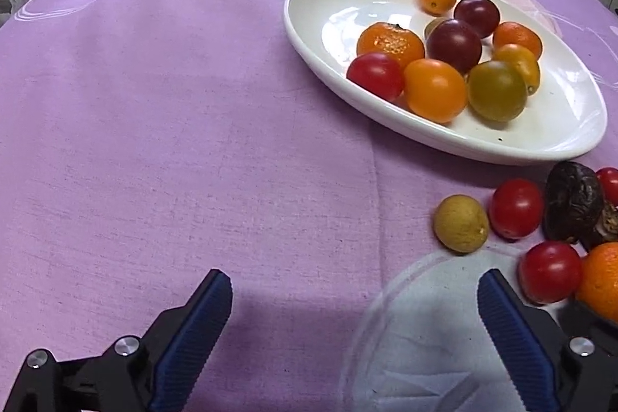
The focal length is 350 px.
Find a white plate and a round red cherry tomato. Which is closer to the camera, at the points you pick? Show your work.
White plate: at (335, 3), depth: about 26.3 cm
Round red cherry tomato: at (376, 73), depth: about 17.9 cm
Compare the depths: 17.9 < 26.3
Answer: round red cherry tomato
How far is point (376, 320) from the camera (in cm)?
13.9
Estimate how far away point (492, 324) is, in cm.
10.2
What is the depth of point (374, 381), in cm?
12.4
